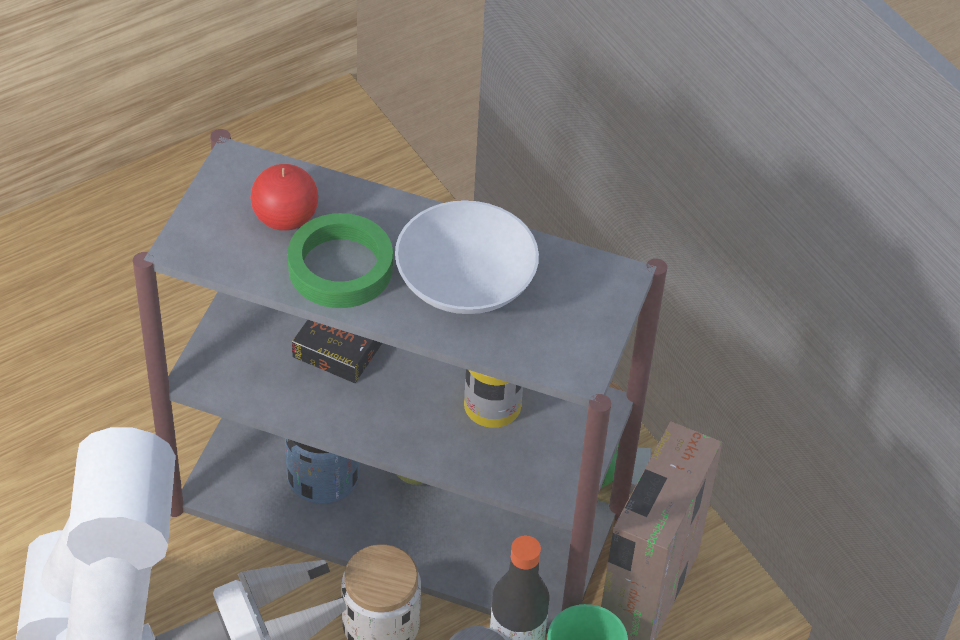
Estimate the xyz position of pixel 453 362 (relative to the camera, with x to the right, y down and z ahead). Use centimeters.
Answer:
(-2.6, 4.1, 206.9)

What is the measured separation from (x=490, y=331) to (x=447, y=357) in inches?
2.04

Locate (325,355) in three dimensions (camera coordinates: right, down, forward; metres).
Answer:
(-0.166, 0.038, 2.294)

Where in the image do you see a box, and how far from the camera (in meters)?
[660, 531], 2.210 meters

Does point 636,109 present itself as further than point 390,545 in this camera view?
Yes

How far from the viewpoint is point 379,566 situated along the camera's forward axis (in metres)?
2.306

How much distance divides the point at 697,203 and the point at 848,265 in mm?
304

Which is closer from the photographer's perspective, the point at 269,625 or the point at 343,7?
the point at 269,625

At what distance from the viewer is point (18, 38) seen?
8.351 ft

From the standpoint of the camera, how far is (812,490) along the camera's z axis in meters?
2.769

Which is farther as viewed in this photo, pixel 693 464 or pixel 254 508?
pixel 254 508

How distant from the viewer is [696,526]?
7.697 ft

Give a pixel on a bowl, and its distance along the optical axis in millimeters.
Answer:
(466, 256), 2138 millimeters

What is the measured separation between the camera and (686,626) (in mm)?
2395

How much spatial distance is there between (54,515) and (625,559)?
0.677 meters

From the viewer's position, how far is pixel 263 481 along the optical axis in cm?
248.0

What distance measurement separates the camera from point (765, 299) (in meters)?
2.672

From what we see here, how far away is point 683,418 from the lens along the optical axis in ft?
9.881

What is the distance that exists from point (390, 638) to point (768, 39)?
796 mm
